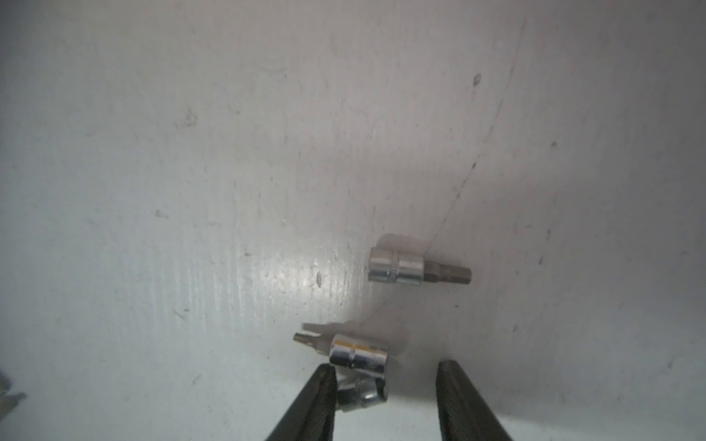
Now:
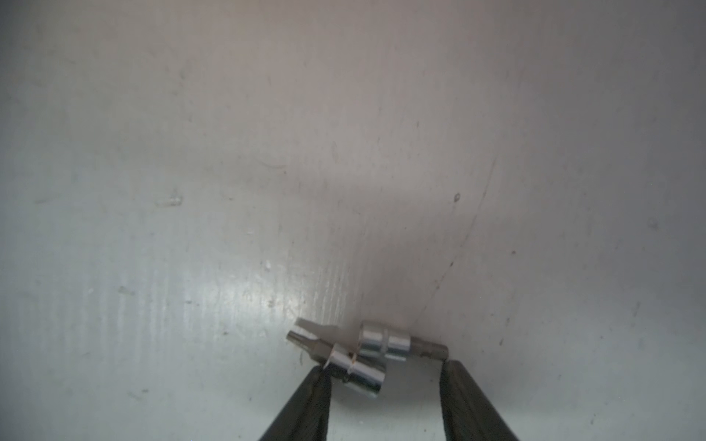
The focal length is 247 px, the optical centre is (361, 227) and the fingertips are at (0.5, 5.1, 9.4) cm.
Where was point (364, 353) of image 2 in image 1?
[373, 283]
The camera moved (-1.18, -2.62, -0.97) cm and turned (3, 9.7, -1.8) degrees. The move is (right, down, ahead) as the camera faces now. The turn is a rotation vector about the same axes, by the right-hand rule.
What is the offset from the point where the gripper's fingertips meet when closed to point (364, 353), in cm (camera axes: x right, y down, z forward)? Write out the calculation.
Same point in image 1: (373, 283)
Lens distortion: small
With the camera's turn undone = (373, 283) rotated by (-3, -9.7, 1.8) degrees = (329, 297)
Parallax in y = 297 - 353 = -56 px
Pixels from centre = 297 - 227 = 70 px
Depth = (focal length * move down - pixels from centre * move ahead) / parallax = (247 * (-2.62) - 70 * (-0.97)) / (-56) = (-647.14 - (-67.9)) / (-56) = -579.24 / (-56) = 10.3 cm
Right of the camera: about 0.1 cm
Down from the camera: about 4.9 cm
Offset = (right, down, depth) - fingertips = (0.1, 4.9, 10.3) - (0.5, 5.1, 9.4) = (-0.4, -0.2, 0.9) cm
Between the fingers? maybe
